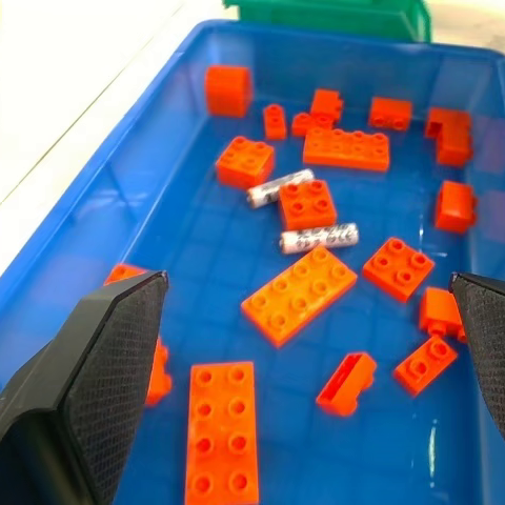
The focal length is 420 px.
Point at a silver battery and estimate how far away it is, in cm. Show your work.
Pixel: (265, 194)
Endpoints: (247, 200), (313, 175)
Span in the image = sqrt((313 - 247)^2 + (200 - 175)^2) = 71 px
True span: about 4.6 cm
Depth = focal length * true span / span in the image = 420 * 4.6 / 71 = 27.2 cm
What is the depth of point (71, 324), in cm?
6.8
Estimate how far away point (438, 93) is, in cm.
30.5
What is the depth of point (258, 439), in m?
0.18
